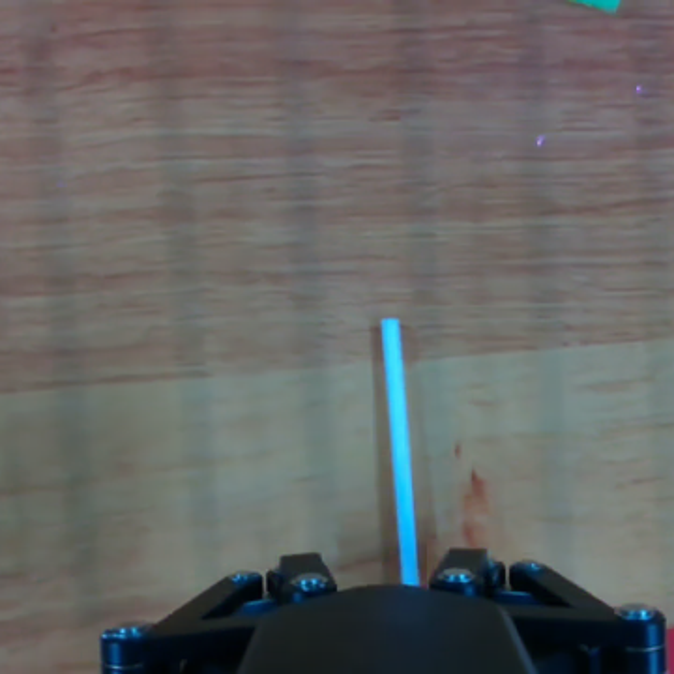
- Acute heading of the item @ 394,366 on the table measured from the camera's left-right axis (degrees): 86
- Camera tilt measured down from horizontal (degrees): 88
